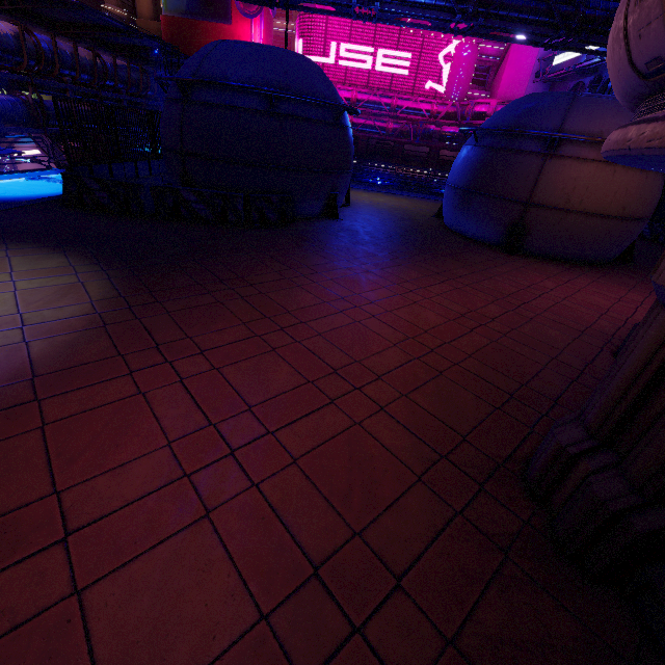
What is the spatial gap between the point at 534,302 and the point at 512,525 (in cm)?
643

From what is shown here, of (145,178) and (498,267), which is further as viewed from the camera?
(145,178)

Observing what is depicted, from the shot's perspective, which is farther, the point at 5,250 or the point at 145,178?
the point at 145,178

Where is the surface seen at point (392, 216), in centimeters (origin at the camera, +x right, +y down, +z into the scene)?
(276, -536, 1538)

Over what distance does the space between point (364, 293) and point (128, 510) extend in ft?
18.1

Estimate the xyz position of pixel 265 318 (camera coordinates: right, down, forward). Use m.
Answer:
(-1.14, -0.24, 5.68)

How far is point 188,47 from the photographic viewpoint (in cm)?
4788

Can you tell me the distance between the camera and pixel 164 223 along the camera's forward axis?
9734 mm

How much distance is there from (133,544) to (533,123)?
14827mm

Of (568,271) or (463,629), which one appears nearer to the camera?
(463,629)

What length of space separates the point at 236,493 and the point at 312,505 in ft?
2.22

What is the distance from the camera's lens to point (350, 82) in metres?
41.3

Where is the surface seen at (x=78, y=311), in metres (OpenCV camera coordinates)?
(-3.92, -0.33, 5.13)

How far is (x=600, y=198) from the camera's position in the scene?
10.7 metres

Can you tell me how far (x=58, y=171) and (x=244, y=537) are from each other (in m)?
18.7

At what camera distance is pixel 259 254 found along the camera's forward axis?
8.50 meters

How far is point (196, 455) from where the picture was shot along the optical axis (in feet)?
10.5

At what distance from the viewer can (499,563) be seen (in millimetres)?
2699

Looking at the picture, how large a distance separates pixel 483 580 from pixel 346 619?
1.12 m

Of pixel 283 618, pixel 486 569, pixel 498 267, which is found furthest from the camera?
pixel 498 267

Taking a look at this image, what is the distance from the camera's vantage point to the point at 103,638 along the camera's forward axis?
2.03m

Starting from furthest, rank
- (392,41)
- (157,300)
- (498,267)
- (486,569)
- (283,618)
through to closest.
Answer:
1. (392,41)
2. (498,267)
3. (157,300)
4. (486,569)
5. (283,618)

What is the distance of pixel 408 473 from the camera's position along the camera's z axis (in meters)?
3.34
